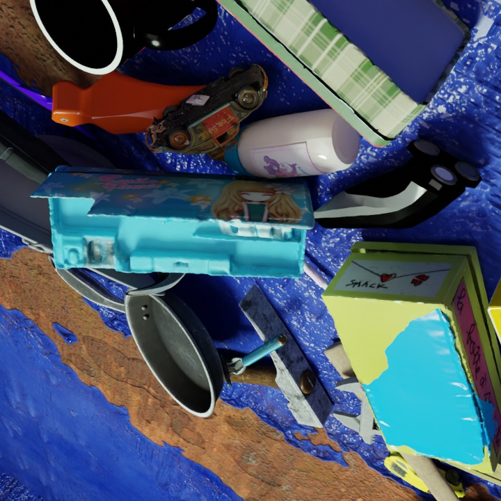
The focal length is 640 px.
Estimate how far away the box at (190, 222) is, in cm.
54.0
